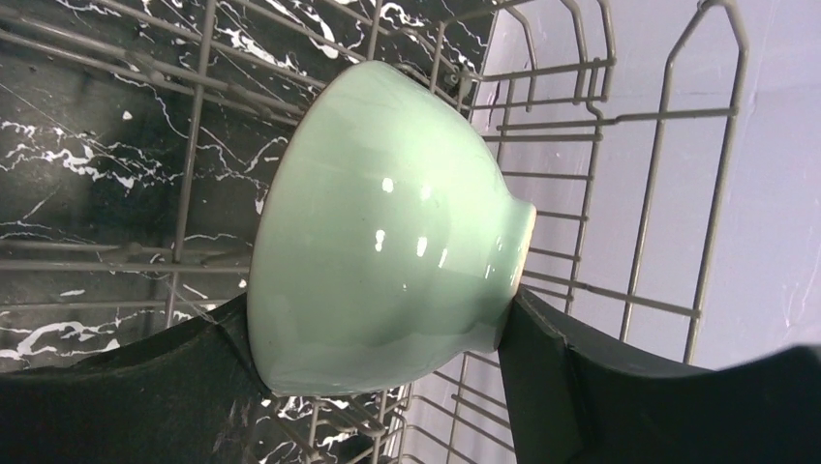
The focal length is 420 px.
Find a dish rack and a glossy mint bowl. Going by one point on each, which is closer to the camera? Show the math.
Dish rack: at (451, 79), depth ≈ 41.6 cm
Glossy mint bowl: at (397, 226), depth ≈ 10.2 cm
Comparison: 10.2 < 41.6
Closer: glossy mint bowl
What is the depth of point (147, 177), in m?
0.245
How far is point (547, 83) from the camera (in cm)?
41.0
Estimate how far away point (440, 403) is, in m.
0.394
